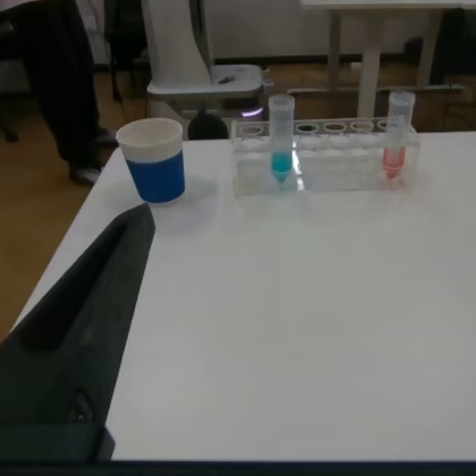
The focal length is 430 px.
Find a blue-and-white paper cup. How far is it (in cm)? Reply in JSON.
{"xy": [150, 138], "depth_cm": 52.9}
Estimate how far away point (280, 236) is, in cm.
49.5
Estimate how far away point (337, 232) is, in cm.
50.1
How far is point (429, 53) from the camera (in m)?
2.73
